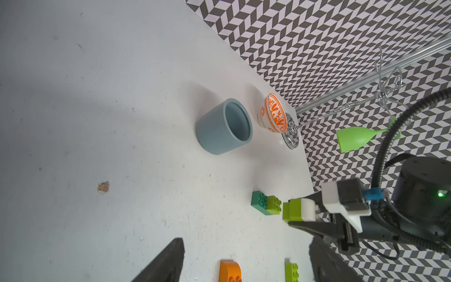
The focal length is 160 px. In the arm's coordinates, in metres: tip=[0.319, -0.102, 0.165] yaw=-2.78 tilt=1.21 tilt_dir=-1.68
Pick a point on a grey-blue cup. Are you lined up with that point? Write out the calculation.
Grey-blue cup: pixel (224, 126)
Where the gripper would land if it went straight down: (139, 243)
Error right in the image ≈ 0.053 m
Error up in the image ≈ 0.148 m
Image right, in the arm's axes = (cos(yaw), sin(yaw)) = (cos(-2.78), sin(-2.78)) = (-0.935, -0.354)
Image up, in the arm's axes = (-sin(yaw), cos(yaw)) = (0.354, -0.935)
Move = error right * image right + error up * image up = 0.053 * (-0.935, -0.354) + 0.148 * (0.354, -0.935) = (0.003, -0.157) m
Target = tip + move = (0.319, -0.102) + (0.003, -0.157) = (0.322, -0.259) m
Length of the move = sqrt(0.003^2 + (-0.157)^2) = 0.157 m
Lined up (within 0.02 m)? 0.157 >= 0.02, so no
